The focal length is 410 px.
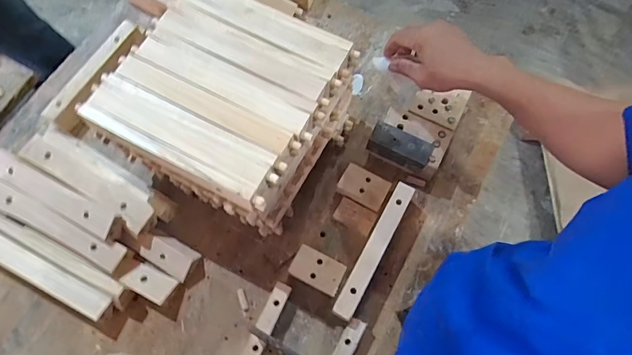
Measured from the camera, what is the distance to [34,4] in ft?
5.70

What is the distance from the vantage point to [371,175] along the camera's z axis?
26.35 inches

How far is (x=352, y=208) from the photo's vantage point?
671 mm

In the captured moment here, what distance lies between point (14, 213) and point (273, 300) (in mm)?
412

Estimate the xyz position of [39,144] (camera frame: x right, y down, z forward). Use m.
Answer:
(-0.438, -0.052, 0.656)

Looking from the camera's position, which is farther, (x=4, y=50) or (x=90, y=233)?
(x=4, y=50)

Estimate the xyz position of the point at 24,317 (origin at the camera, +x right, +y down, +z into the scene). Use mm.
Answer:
(-443, 213, 631)

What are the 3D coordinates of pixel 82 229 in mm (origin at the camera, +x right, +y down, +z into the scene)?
(-344, 77, 611)

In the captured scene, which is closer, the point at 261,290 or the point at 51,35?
the point at 261,290

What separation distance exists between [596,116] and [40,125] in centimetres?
83.1

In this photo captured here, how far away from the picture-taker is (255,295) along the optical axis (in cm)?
63.5

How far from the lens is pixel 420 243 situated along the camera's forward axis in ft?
2.15

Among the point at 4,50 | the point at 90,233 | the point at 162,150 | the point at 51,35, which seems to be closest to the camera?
the point at 162,150

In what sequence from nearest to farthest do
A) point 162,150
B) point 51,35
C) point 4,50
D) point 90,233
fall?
point 162,150
point 90,233
point 4,50
point 51,35

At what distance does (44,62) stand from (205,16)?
0.74 metres

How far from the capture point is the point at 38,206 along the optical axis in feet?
2.05

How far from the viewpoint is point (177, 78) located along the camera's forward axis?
21.15 inches

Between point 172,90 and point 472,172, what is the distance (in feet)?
1.61

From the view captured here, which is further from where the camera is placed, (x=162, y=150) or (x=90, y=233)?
(x=90, y=233)

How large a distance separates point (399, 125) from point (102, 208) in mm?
473

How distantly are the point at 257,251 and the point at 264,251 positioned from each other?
0.039 feet

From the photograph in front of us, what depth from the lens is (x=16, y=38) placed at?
993mm

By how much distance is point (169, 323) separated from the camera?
24.42 inches
